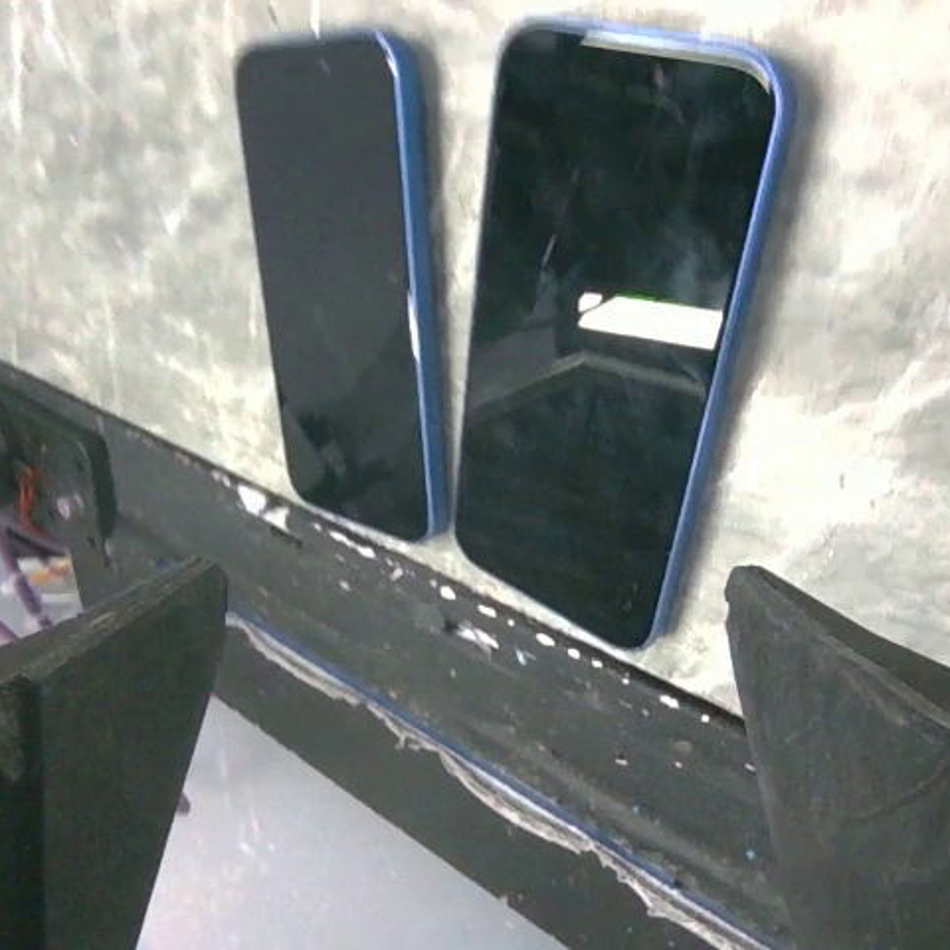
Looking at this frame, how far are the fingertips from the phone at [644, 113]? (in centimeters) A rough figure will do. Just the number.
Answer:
10
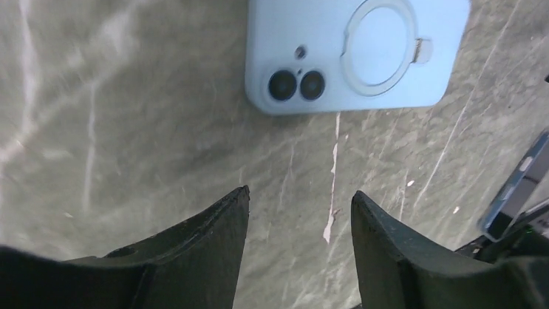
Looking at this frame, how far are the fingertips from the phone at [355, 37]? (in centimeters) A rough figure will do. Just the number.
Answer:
9
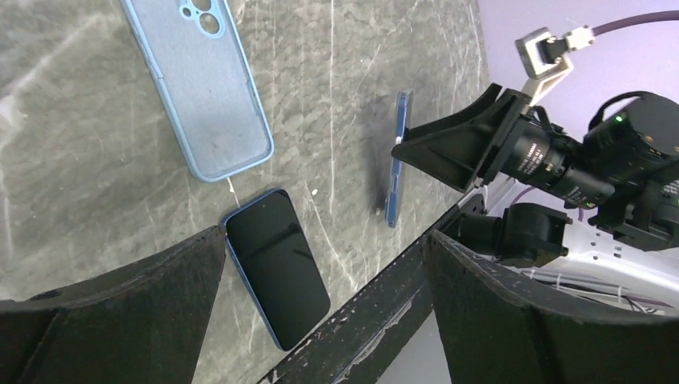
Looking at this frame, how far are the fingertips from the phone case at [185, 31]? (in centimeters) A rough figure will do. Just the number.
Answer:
21
